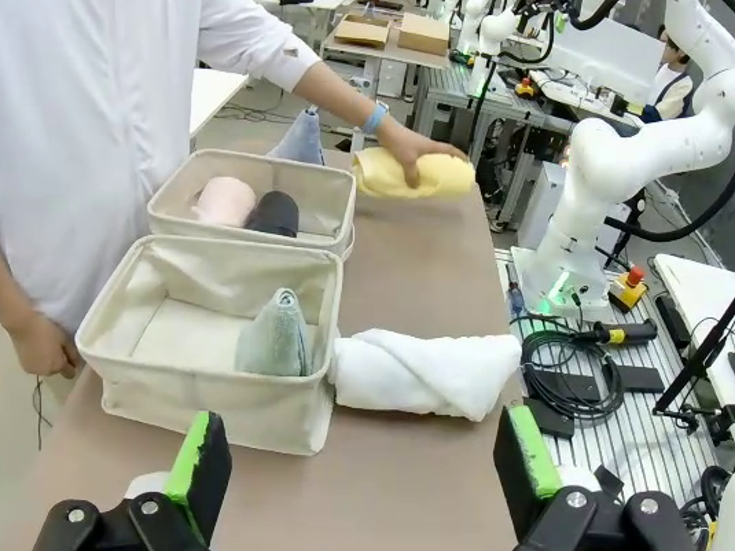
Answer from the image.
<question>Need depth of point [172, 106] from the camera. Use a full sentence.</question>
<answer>Seen from the camera, point [172, 106] lies at a depth of 70 centimetres.</answer>
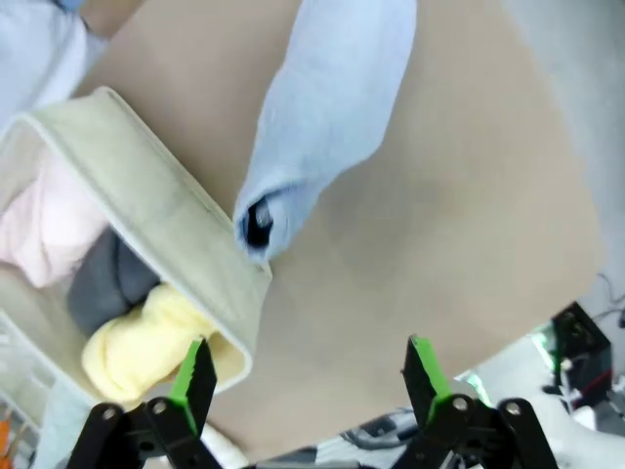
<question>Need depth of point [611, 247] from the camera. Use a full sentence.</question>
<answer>Seen from the camera, point [611, 247] lies at a depth of 140 centimetres.</answer>
